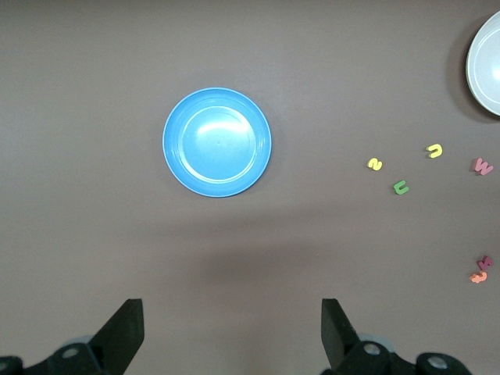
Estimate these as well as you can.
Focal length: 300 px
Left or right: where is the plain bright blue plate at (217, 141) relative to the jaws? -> left
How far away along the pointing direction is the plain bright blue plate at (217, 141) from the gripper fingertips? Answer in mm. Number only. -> 415
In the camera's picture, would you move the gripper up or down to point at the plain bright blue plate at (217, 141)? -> up
